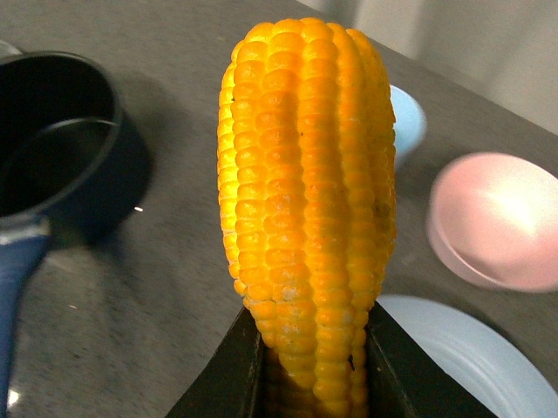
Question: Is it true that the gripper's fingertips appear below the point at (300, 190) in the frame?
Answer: yes

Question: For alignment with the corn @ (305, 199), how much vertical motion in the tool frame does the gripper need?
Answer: 1.4 inches up

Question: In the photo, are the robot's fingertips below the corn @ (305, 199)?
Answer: yes

